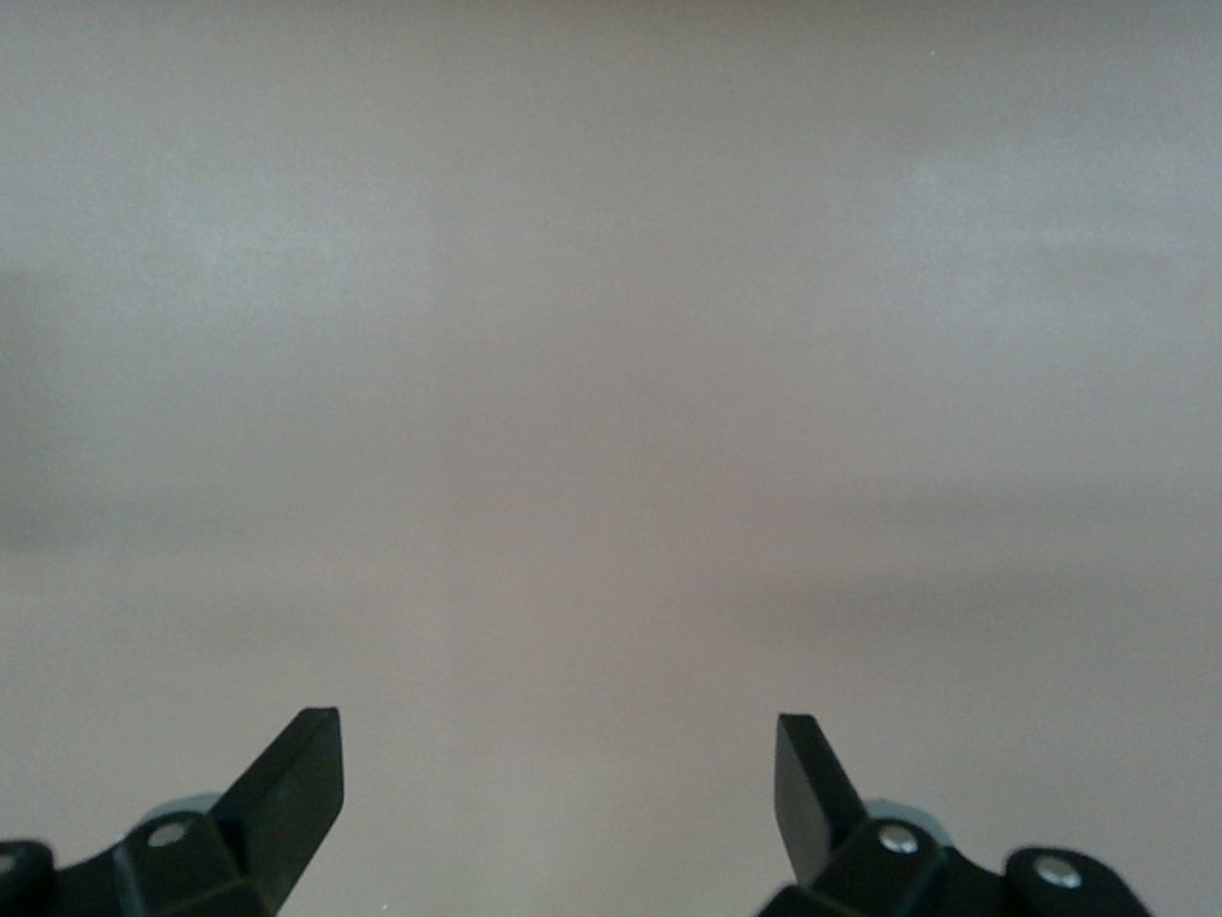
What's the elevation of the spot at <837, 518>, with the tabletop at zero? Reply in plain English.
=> Its height is 0 millimetres.
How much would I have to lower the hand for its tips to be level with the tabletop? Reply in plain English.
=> The tips are 407 millimetres up.
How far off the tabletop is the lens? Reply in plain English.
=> It's 559 millimetres up.
